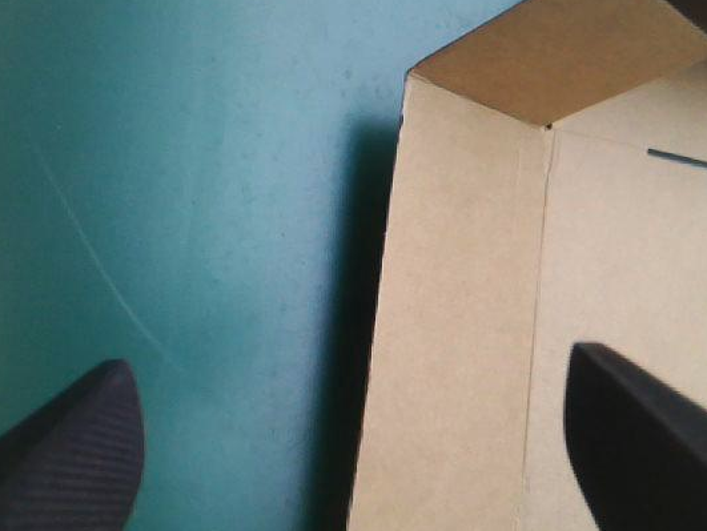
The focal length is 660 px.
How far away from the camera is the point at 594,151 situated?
0.344 m

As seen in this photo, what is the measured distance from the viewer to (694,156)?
0.364m

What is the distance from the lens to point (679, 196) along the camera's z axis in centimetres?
36.0

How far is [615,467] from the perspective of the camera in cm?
10.3

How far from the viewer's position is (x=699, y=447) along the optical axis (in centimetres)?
8.4

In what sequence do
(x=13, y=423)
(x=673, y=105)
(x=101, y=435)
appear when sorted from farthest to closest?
(x=673, y=105)
(x=13, y=423)
(x=101, y=435)

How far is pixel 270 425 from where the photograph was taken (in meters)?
0.287

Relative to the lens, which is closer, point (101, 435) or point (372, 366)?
point (101, 435)

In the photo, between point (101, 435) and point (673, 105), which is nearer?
point (101, 435)

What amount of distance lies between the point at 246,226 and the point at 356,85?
84mm

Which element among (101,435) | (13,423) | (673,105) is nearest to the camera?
(101,435)

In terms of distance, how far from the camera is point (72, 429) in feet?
0.308

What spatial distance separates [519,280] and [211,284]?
0.150m

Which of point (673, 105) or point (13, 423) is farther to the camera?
point (673, 105)

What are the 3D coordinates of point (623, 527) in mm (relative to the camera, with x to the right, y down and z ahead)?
(40, 39, 102)

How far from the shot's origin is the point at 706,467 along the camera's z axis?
0.262 ft

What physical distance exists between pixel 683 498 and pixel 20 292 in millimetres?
243

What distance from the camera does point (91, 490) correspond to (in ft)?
0.328

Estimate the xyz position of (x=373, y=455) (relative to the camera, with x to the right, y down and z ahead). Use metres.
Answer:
(0.008, 0.080, 0.285)

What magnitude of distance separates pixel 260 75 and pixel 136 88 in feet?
0.175

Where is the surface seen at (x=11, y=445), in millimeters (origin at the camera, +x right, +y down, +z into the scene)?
(-45, 23, 88)

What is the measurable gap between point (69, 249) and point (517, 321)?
206 millimetres

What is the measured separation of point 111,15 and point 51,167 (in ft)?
0.225
